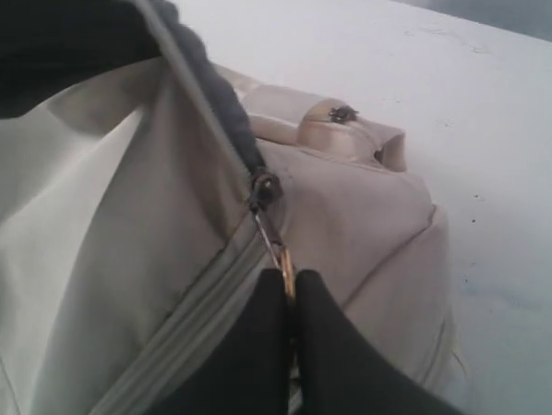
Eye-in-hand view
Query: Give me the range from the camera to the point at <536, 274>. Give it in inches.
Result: 13.0 in or so.
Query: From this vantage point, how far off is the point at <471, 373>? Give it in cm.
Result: That's 31.0 cm.
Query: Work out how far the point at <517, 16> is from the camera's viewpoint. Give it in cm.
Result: That's 50.6 cm.
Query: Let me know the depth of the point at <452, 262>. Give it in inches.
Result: About 13.6 in from the camera.
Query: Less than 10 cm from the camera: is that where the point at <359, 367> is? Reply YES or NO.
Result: YES
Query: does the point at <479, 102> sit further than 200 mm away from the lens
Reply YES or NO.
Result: YES
